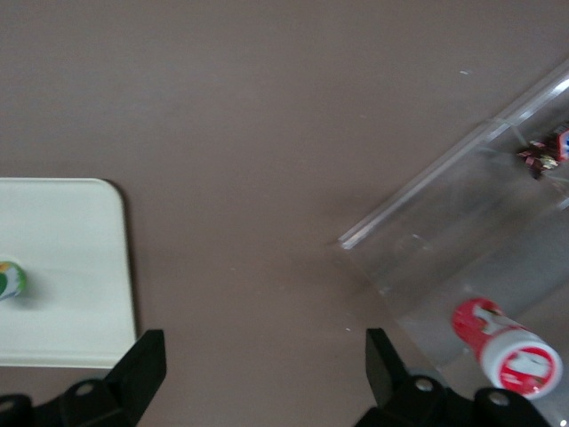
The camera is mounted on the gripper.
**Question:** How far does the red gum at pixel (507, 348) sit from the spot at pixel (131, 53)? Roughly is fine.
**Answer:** 0.48 m

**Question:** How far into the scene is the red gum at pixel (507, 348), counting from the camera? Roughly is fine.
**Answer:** 0.28 m

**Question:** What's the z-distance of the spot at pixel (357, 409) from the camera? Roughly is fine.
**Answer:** 0.49 m

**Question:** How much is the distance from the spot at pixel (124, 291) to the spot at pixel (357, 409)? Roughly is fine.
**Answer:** 0.37 m

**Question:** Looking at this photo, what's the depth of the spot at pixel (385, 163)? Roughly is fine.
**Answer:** 0.42 m

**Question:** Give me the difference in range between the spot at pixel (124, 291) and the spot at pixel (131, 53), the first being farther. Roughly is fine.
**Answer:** 0.06 m

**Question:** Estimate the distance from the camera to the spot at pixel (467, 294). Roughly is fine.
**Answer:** 0.45 m

